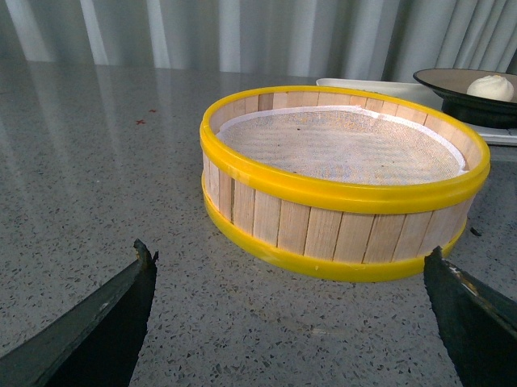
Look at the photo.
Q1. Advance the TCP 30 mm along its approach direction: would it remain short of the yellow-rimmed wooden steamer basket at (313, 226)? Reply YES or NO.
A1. YES.

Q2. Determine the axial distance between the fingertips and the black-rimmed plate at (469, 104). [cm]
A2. The black-rimmed plate at (469, 104): 34.9 cm.

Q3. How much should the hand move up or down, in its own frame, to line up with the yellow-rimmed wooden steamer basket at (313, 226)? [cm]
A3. It's 3.6 cm down in the gripper's frame.

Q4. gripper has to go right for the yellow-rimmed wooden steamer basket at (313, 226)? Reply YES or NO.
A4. YES.

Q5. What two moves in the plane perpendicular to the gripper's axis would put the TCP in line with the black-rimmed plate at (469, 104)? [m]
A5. Shift 0.271 m right and 0.034 m down.

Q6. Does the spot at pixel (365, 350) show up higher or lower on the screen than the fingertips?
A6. The spot at pixel (365, 350) is lower in the photo.

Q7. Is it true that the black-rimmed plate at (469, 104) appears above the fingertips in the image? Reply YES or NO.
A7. YES.

